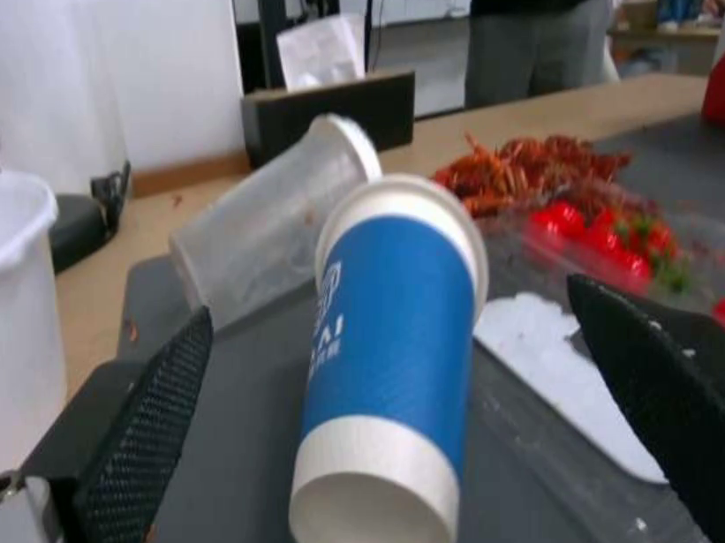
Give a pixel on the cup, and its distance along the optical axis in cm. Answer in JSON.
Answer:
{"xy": [388, 359], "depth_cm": 16.1}

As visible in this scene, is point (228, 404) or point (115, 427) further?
point (228, 404)

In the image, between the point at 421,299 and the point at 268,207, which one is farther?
the point at 268,207

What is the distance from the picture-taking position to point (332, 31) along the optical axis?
578mm

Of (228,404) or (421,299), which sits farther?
(228,404)

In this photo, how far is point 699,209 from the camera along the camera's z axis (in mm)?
403

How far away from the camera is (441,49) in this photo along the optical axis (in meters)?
2.94

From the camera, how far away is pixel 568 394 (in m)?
0.23

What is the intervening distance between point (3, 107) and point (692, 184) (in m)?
0.77

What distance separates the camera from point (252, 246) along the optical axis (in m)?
0.28

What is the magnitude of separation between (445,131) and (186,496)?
1.911 ft

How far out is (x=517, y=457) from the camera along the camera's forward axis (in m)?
0.21

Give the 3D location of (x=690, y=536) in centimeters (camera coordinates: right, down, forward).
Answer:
(12.9, 7.8, 17.3)

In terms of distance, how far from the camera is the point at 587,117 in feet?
2.28

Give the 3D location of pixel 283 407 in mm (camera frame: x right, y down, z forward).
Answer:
(-45, 58, 244)

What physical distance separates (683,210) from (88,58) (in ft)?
2.16

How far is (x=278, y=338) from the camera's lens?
0.964ft

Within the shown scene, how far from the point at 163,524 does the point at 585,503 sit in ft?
0.61
